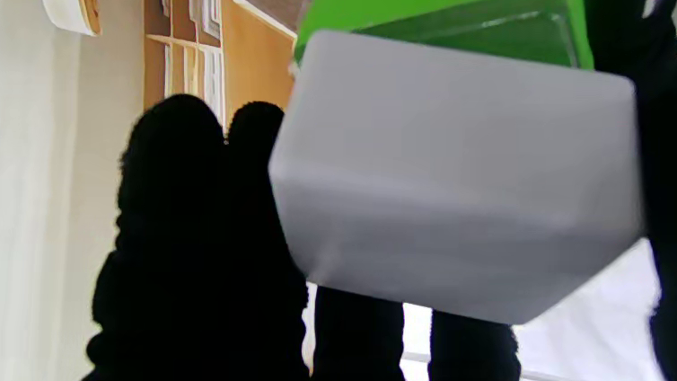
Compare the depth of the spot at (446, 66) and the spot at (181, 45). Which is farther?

the spot at (181, 45)

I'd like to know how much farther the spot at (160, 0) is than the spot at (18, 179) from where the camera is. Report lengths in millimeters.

139mm

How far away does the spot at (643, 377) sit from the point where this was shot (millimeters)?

1587mm

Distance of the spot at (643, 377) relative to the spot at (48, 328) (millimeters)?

1790mm

